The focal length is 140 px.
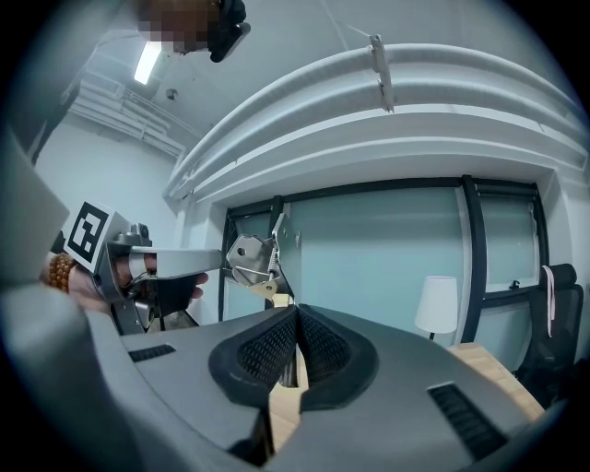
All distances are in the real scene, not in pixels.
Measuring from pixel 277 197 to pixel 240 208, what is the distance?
66.4cm

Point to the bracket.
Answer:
(249, 257)

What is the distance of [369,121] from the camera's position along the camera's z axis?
66.5 cm

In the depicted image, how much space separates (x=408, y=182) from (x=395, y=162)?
0.268 metres

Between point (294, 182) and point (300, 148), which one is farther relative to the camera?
point (294, 182)

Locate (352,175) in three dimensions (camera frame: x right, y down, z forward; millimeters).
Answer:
(415, -467, 953)

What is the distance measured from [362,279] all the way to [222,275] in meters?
1.759

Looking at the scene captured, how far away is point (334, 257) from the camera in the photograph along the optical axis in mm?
1138

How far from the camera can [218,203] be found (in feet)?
5.528

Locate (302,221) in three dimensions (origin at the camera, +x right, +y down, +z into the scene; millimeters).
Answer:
(54, -156, 1341)

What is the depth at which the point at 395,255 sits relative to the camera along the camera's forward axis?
0.902m

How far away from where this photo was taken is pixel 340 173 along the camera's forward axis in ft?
3.106

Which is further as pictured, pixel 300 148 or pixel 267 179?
pixel 267 179

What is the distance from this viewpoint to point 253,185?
4.185ft

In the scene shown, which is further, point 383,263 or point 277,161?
point 277,161

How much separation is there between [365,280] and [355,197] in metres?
0.688

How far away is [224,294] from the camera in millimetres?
1781

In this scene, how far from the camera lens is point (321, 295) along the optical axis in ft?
3.739
